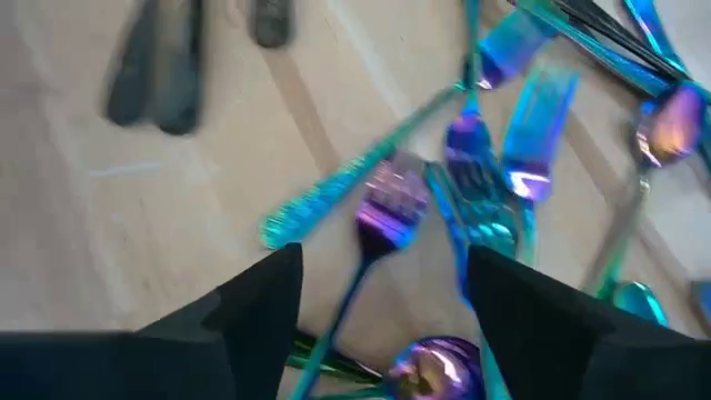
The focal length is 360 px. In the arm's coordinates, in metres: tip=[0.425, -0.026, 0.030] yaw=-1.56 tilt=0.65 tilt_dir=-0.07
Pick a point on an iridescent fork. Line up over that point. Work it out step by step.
Iridescent fork: at (383, 211)
Spot straight below the gripper: (372, 273)
Error right in the image ≈ 0.004 m
Error up in the image ≈ 0.025 m
Image right, in the arm's axes = (cos(yaw), sin(yaw)) = (cos(-1.56), sin(-1.56)) = (0.011, -1.000)
Image up, in the arm's axes = (-sin(yaw), cos(yaw)) = (1.000, 0.011)
Move = error right × image right + error up × image up = 0.004 × (0.011, -1.000) + 0.025 × (1.000, 0.011) = (0.025, -0.004) m
Goal = tip + move = (0.425, -0.026) + (0.025, -0.004) = (0.450, -0.030) m
Length of the move = √(0.025² + (-0.004)²) = 0.025 m
Lined up to begin with (within 0.02 m)? 0.025 ≥ 0.02, so no
